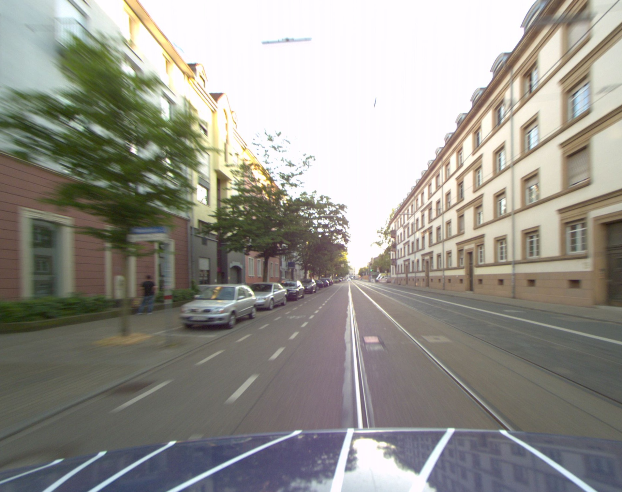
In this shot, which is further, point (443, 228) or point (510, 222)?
point (443, 228)

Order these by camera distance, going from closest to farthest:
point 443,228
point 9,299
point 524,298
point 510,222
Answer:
point 9,299 < point 524,298 < point 510,222 < point 443,228

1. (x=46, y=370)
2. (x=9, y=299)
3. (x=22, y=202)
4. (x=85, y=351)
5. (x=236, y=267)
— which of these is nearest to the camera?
(x=46, y=370)

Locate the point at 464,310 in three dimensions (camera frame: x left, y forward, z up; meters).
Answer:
(-7.63, 13.55, -3.14)

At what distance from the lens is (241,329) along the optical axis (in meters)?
10.7

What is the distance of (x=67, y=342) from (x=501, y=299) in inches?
824

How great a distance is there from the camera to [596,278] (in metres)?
11.1

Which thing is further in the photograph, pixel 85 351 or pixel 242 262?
pixel 242 262

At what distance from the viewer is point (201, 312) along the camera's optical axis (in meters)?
9.50

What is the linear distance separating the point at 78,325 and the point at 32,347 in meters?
2.86

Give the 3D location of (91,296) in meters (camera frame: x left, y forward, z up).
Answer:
(8.79, 13.30, -2.13)

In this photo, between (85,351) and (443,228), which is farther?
(443,228)

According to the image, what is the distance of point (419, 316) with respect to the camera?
11.7 meters

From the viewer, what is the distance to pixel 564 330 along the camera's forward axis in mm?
7636

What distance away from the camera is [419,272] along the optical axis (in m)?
43.1

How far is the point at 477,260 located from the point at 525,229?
703cm

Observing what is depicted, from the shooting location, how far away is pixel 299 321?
11.7 metres

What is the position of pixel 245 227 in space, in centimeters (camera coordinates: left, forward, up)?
(350, 1753, 93)

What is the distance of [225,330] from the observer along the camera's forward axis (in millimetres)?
10469

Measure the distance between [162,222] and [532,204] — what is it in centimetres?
1864

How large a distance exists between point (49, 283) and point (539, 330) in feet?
62.2

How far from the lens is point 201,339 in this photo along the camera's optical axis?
29.5 ft

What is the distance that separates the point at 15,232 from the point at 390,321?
12.6 metres
